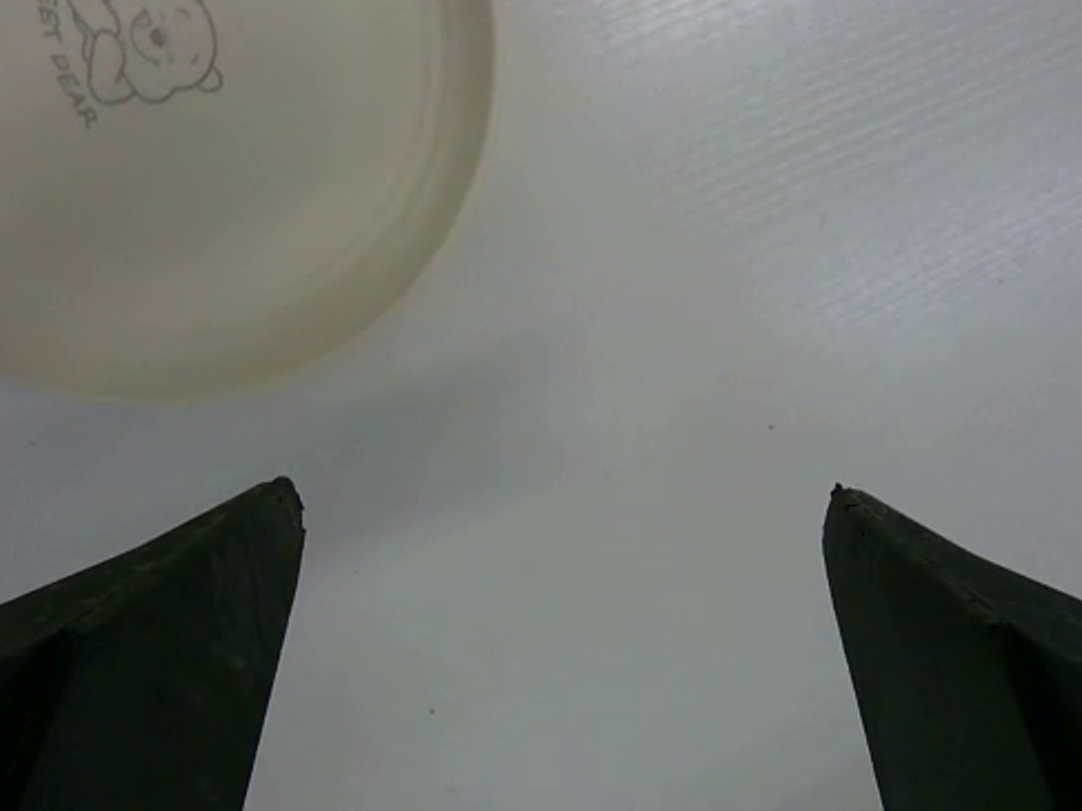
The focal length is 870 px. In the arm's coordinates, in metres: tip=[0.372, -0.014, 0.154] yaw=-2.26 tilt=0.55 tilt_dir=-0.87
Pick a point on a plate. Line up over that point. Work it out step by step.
Plate: pixel (192, 92)
Where the gripper would land: (536, 315)
Error right in the image: about -0.094 m
Error up in the image: about 0.070 m
Image right, in the arm's axes = (cos(yaw), sin(yaw)) = (cos(-2.26), sin(-2.26)) = (-0.636, -0.772)
Image up, in the arm's axes = (-sin(yaw), cos(yaw)) = (0.772, -0.636)
Move = error right * image right + error up * image up = -0.094 * (-0.636, -0.772) + 0.070 * (0.772, -0.636) = (0.114, 0.028) m
New position = tip + move = (0.372, -0.014) + (0.114, 0.028) = (0.486, 0.014) m
Distance to move = sqrt(0.114^2 + 0.028^2) = 0.117 m
Lined up already (within 0.02 m)? 0.117 >= 0.02, so no
